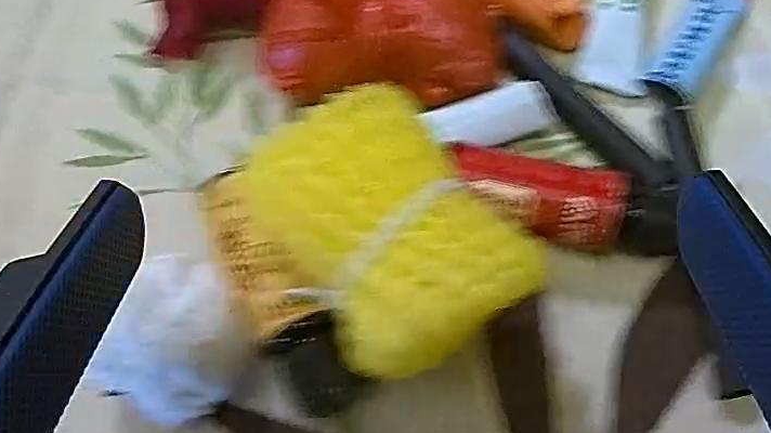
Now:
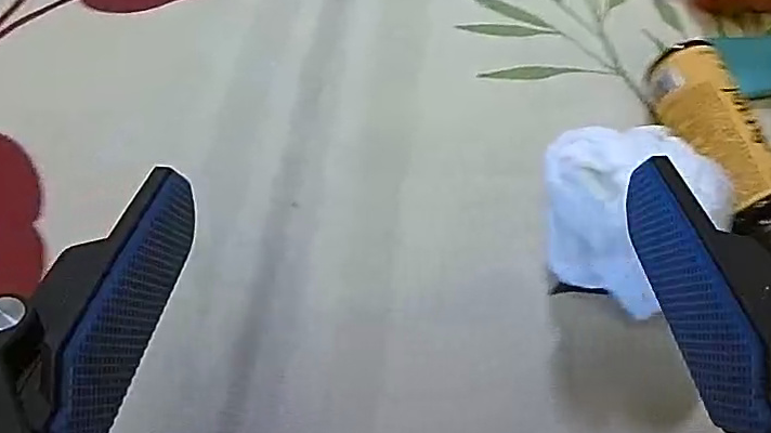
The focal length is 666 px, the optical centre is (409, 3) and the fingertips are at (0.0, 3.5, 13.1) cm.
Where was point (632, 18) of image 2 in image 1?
[215, 132]
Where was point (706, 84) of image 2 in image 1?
[222, 215]
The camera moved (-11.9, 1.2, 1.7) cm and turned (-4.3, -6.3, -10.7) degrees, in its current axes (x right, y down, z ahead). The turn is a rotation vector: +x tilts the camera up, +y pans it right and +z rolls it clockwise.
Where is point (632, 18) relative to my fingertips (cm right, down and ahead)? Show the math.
In image 1: (215, 132)
Lens distortion: small
Without the rotation = (215, 132) rotated by (4.3, 6.3, 10.7) degrees = (278, 48)
Disparity in x = 278 - 632 = -354 px
Pixels from centre = 278 - 409 = -131 px
Depth = (focal length · move right - pixels from centre · move ahead) / disparity = (666 · (-11.9) - (-131) · 1.7) / (-354) = (-7925.4 - (-222.7)) / (-354) = -7702.7 / (-354) = 21.8 cm
Right of the camera ≈ 7.6 cm
Down from the camera ≈ 0.5 cm
From the fingertips = (right, down, depth) - fingertips = (7.6, 0.5, 21.8) - (0.0, 3.5, 13.1) = (7.6, -3.0, 8.7) cm
Would closing now pinch that exact spot? no
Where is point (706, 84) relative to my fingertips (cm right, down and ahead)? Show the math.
In image 1: (222, 215)
Lens distortion: too large to triangulate
Depth by eye ≈ 16.2 cm
Right of the camera ≈ 7.8 cm
Down from the camera ≈ 2.1 cm
From the fingertips = (right, down, depth) - fingertips = (7.8, 2.1, 16.2) - (0.0, 3.5, 13.1) = (7.8, -1.4, 3.1) cm
Would closing now pinch that exact spot? no
